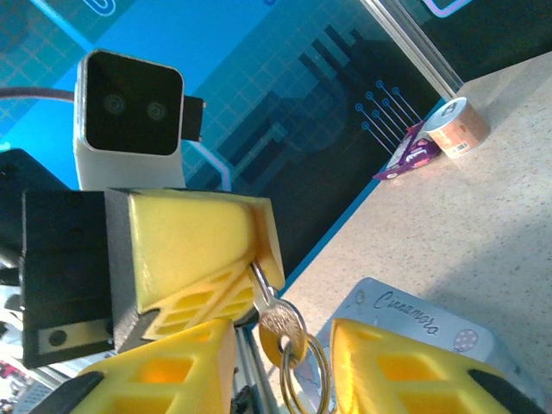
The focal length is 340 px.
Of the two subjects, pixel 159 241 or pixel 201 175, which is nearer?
pixel 159 241

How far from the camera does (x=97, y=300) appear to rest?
13.5 cm

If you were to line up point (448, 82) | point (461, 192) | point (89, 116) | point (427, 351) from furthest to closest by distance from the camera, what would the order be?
point (448, 82) > point (461, 192) > point (89, 116) > point (427, 351)

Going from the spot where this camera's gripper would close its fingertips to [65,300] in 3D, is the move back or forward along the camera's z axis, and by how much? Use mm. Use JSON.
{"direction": "forward", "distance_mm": 35}

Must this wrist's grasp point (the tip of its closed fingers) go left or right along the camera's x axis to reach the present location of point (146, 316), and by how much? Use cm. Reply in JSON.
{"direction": "left", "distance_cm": 3.8}

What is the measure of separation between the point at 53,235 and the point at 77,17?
68.6cm

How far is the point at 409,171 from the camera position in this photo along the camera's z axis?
64.4 cm

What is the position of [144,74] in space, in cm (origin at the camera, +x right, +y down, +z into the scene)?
(-6.1, -6.2, 15.3)

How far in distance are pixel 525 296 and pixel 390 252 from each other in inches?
8.46

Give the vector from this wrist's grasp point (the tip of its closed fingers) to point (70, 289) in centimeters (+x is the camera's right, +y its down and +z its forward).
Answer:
(-8.1, -0.4, 3.6)

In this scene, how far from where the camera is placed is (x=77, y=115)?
14.7cm

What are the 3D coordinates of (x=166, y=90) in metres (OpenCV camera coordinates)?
(-0.053, -0.057, 0.160)

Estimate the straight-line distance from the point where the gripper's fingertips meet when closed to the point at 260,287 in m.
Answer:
0.02

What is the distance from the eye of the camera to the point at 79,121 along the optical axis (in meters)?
0.14

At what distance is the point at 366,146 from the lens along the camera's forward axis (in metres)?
0.79

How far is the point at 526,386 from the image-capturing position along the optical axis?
21.8 centimetres

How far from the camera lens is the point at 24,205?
125 millimetres

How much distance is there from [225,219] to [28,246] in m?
0.09

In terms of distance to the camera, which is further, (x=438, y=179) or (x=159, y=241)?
(x=438, y=179)

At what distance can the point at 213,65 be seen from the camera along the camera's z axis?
694 mm

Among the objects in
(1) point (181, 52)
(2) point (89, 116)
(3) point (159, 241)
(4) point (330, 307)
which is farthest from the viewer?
(1) point (181, 52)

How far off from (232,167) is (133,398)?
681 millimetres

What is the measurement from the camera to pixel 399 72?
0.79 m

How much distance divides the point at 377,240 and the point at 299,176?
0.27 metres

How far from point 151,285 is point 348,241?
0.57 metres

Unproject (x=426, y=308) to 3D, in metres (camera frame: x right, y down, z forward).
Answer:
(0.120, 0.079, 0.270)
